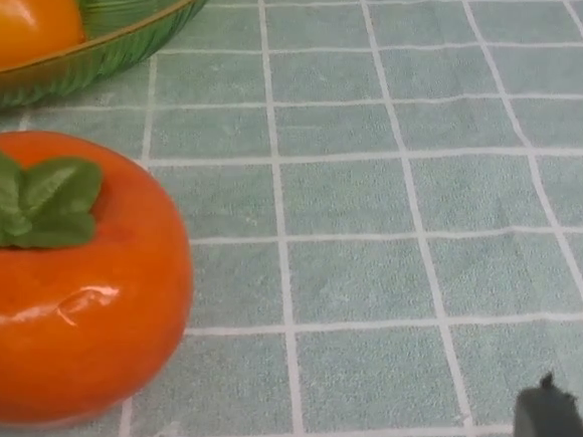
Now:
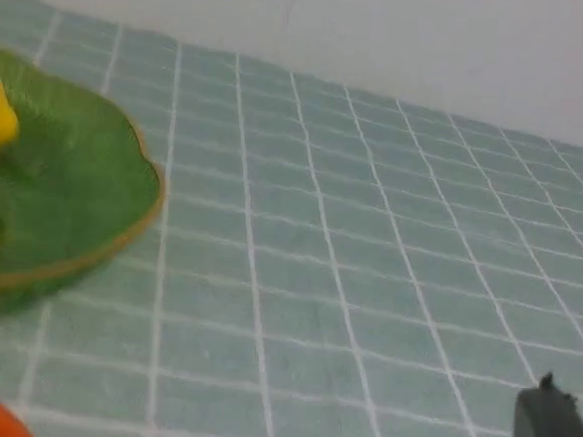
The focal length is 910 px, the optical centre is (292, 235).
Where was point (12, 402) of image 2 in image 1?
[134, 156]
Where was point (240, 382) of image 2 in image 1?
[362, 99]
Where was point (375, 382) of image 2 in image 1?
[507, 70]
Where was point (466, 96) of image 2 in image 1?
out of view
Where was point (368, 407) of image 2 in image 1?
[502, 96]
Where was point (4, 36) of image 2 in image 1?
out of view
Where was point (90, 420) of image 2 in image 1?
[216, 163]
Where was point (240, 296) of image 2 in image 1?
[348, 15]
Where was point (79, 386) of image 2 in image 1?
[199, 134]
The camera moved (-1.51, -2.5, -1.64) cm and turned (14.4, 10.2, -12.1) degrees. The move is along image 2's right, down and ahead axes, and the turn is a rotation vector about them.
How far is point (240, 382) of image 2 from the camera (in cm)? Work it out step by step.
Match in image 1: (362, 99)
Lens distortion: small
With the camera's turn undone = (362, 99) rotated by (-14.4, -10.2, 12.1) degrees = (203, 328)
Parallax in y = 328 − 382 = -54 px
Pixels from centre = 328 − 235 = 93 px
Depth = (focal length × move down − pixels from centre × move ahead) / parallax = (910 × (-2.5) − 93 × (-1.64)) / (-54) = (-2275 − (-152.52)) / (-54) = -2122.48 / (-54) = 39.3 cm
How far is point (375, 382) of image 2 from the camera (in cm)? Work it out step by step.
Match in image 1: (507, 70)
Lens distortion: small
With the camera's turn undone = (507, 70) rotated by (-14.4, -10.2, 12.1) degrees = (345, 331)
Parallax in y = 331 − 382 = -51 px
Pixels from centre = 331 − 235 = 96 px
Depth = (focal length × move down − pixels from centre × move ahead) / parallax = (910 × (-2.5) − 96 × (-1.64)) / (-51) = (-2275 − (-157.44)) / (-51) = -2117.56 / (-51) = 41.5 cm
